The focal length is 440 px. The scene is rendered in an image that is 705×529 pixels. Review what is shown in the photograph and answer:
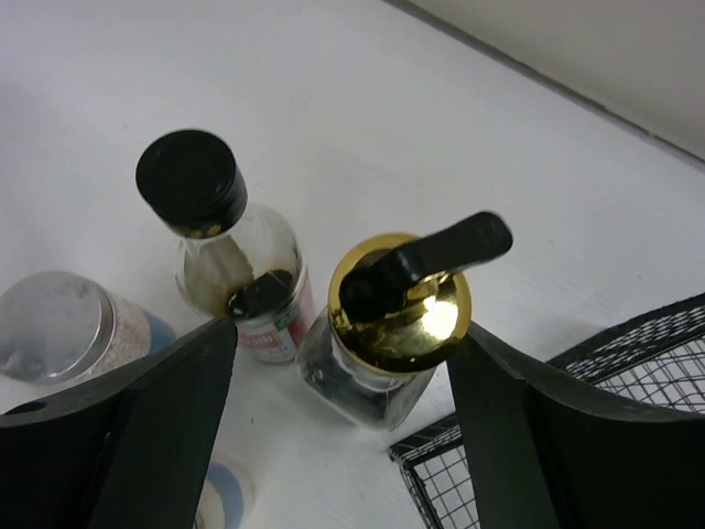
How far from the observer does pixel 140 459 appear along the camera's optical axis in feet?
0.274

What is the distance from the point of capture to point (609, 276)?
399mm

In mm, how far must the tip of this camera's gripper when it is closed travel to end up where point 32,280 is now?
175

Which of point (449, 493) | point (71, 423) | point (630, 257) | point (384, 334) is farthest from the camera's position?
point (630, 257)

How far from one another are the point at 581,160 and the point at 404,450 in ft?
1.097

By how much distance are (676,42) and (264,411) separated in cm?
48.8

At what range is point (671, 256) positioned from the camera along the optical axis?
1.345 ft

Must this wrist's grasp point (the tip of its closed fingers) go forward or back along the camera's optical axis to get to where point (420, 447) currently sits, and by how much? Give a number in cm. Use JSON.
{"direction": "forward", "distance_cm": 16.3}

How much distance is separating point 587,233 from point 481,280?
11.9 cm

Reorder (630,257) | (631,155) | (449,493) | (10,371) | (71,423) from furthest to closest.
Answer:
1. (631,155)
2. (630,257)
3. (449,493)
4. (10,371)
5. (71,423)

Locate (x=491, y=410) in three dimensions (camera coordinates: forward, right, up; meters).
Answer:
(0.099, 0.031, -0.033)

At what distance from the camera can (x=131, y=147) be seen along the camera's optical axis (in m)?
0.416

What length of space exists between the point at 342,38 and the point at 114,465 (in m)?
0.493

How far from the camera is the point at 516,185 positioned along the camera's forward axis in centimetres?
42.6

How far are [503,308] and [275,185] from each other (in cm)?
23.6

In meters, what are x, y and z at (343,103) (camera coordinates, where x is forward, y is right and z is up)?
(0.446, -0.012, 0.169)

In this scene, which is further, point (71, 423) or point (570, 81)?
point (570, 81)

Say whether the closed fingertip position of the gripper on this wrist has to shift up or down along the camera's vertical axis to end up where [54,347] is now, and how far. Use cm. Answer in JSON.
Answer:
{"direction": "down", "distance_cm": 2.0}

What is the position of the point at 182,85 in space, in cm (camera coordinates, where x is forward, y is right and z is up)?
(44.3, -17.7, 18.7)

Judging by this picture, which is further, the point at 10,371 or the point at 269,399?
the point at 269,399

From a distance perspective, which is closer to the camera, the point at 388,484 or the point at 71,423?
the point at 71,423

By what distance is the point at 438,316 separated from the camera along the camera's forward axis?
0.339 ft

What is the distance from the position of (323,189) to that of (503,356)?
33.1cm

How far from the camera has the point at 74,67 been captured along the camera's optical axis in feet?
1.455

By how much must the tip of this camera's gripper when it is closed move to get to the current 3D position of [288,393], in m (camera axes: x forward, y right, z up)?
(0.201, -0.048, -0.082)

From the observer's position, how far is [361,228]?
0.401 meters

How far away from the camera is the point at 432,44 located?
0.479m
